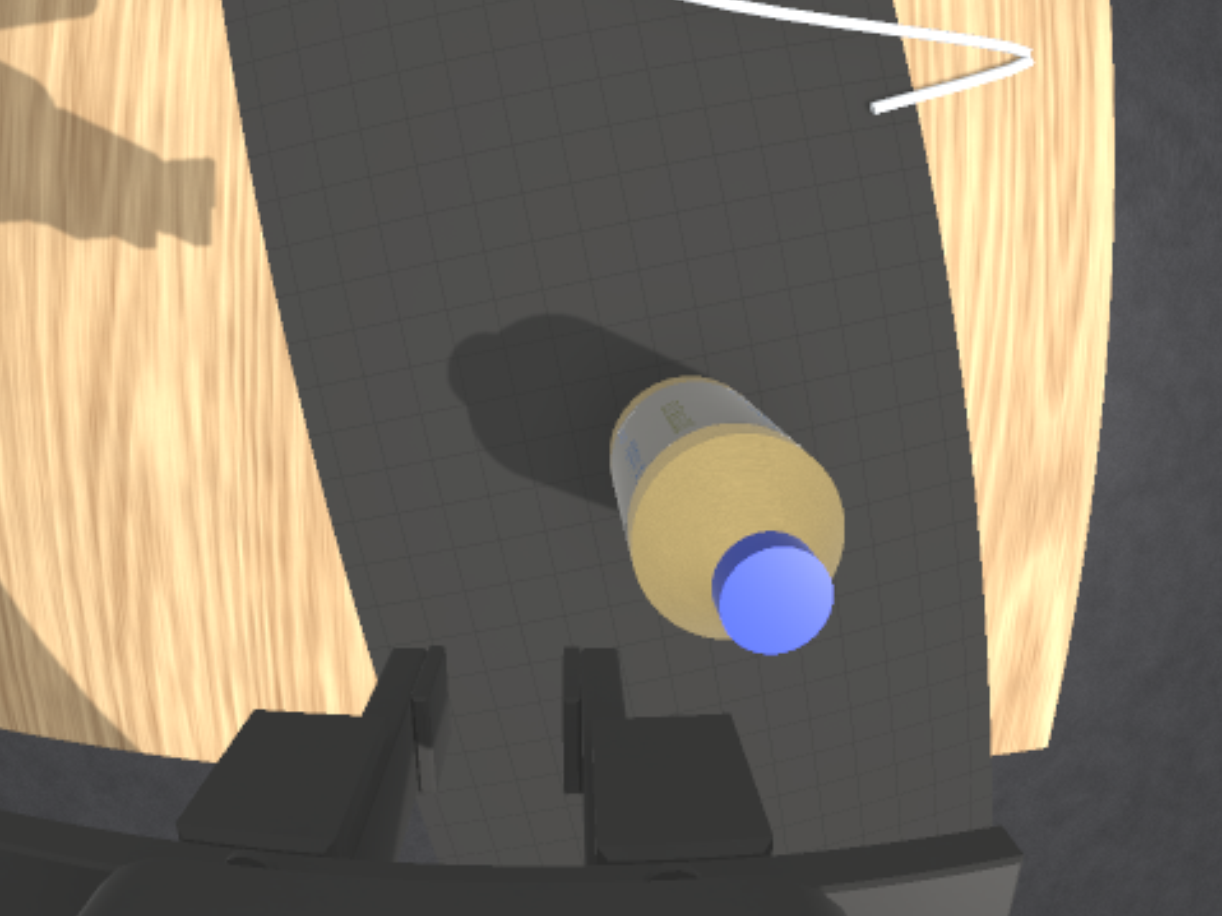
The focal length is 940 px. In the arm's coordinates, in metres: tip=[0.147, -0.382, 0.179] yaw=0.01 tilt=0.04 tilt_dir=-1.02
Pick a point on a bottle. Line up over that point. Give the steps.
Bottle: pixel (725, 516)
Going straight down, the gripper lands at: (537, 384)
Offset right in the image ~ 0.053 m
Offset up in the image ~ -0.016 m
Image right, in the arm's axes = (cos(yaw), sin(yaw)) = (cos(0.01), sin(0.01)) = (1.000, 0.010)
Image up, in the arm's axes = (-sin(yaw), cos(yaw)) = (-0.010, 1.000)
Move = offset right * image right + offset up * image up = 0.053 * (1.000, 0.010) + (-0.016) * (-0.010, 1.000) = (0.053, -0.015) m
Goal = tip + move = (0.147, -0.382) + (0.053, -0.015) = (0.200, -0.397) m
Distance to move = sqrt(0.053**2 + (-0.015)**2) = 0.055 m
Lined up already (within 0.02 m)? 0.055 >= 0.02, so no
